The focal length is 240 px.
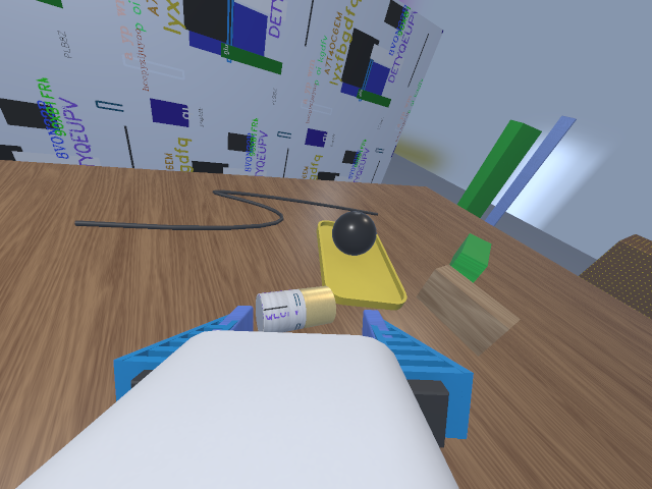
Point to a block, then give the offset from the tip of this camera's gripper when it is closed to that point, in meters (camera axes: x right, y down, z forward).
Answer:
(466, 309), offset (0.150, 0.022, 0.107)

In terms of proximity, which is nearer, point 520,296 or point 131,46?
point 520,296

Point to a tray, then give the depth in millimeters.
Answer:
(359, 274), 283 millimeters

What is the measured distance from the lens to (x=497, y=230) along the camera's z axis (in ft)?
1.843

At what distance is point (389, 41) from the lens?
1.972ft

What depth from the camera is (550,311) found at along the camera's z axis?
1.097 feet

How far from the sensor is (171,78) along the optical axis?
1.488 feet

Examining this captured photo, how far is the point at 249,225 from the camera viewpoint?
302mm

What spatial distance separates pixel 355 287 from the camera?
262mm

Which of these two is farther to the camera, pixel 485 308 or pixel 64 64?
pixel 64 64

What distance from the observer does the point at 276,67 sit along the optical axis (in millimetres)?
522

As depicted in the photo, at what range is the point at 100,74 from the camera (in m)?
0.408

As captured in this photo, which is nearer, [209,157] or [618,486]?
[618,486]

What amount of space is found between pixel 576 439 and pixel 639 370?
0.193 metres

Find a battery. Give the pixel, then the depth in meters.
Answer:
[294,309], 0.184 meters

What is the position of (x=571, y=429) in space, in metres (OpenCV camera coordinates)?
(0.203, 0.153, 0.195)

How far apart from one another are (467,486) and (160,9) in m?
0.701

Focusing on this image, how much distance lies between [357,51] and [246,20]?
265 millimetres

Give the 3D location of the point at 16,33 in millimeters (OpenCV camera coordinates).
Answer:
(-454, -310, 347)

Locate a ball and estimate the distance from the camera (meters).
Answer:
(354, 233), 0.275 meters

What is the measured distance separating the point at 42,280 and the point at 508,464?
0.365 metres
